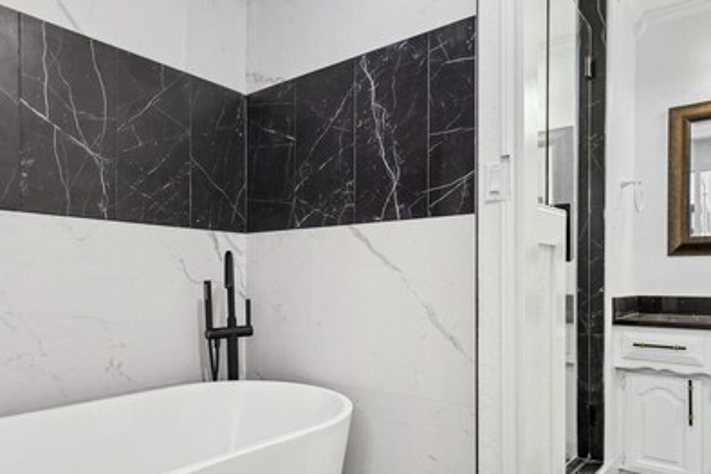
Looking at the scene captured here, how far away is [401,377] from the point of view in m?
1.86

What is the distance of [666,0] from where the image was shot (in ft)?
10.1

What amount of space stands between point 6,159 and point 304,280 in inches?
43.1

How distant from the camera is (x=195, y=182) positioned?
7.27ft

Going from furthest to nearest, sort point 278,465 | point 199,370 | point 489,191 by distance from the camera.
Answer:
point 199,370, point 489,191, point 278,465

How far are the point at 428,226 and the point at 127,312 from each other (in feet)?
3.71

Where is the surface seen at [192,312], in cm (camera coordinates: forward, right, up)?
(217, -67, -31)

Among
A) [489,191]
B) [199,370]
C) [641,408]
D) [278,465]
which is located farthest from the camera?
[641,408]

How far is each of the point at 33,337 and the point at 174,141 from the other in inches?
35.5

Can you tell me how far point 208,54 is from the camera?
2325 millimetres

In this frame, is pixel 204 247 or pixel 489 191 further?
pixel 204 247

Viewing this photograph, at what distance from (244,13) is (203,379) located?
1.62 meters

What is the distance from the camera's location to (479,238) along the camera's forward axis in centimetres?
171

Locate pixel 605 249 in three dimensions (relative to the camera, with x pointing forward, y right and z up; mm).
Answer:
(2643, 1185, -69)

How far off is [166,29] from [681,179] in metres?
2.63

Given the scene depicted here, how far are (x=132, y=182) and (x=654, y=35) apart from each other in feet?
9.39

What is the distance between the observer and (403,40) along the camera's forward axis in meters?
1.95

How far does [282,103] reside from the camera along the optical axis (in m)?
2.32

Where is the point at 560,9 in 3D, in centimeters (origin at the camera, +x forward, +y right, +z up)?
(237, 84, 92)

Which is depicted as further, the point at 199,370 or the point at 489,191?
the point at 199,370

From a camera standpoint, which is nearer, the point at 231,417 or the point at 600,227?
the point at 231,417

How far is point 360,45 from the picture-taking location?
2.08 meters

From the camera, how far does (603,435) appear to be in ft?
8.22
